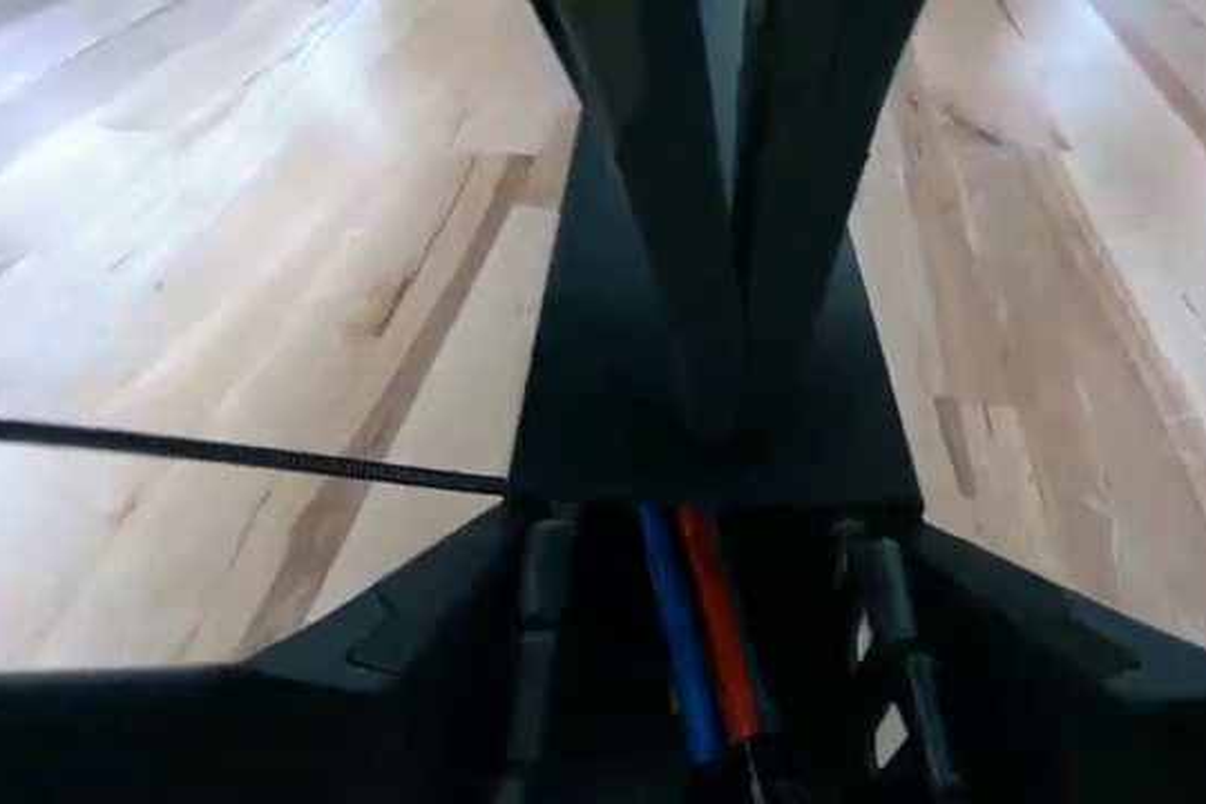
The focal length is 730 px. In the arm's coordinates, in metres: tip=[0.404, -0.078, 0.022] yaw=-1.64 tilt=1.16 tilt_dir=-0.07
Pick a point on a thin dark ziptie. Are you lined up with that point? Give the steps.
Thin dark ziptie: at (211, 454)
Going straight down, the gripper lands at: (704, 535)
Error right in the image ≈ -0.105 m
Error up in the image ≈ 0.041 m
Image right, in the arm's axes = (cos(yaw), sin(yaw)) = (cos(-1.64), sin(-1.64)) = (-0.069, -0.998)
Image up, in the arm's axes = (-sin(yaw), cos(yaw)) = (0.998, -0.069)
Move = error right * image right + error up * image up = -0.105 * (-0.069, -0.998) + 0.041 * (0.998, -0.069) = (0.048, 0.102) m
Goal = tip + move = (0.404, -0.078) + (0.048, 0.102) = (0.452, 0.024) m
Distance to move = sqrt(0.048^2 + 0.102^2) = 0.113 m
Lined up (within 0.02 m)? 0.113 >= 0.02, so no
